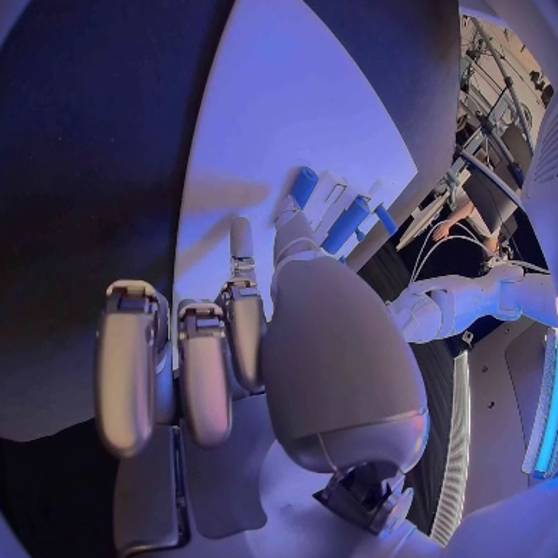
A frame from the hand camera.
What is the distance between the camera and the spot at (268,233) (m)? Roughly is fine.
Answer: Roughly 0.17 metres from the viewpoint.
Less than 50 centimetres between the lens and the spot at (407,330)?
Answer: Yes.
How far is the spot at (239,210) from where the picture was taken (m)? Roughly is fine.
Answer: 0.13 metres from the camera.
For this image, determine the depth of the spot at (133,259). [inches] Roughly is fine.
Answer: The depth is 4 inches.
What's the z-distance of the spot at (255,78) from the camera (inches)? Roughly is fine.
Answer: That's 3 inches.
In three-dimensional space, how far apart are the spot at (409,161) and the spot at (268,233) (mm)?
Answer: The distance is about 251 millimetres.
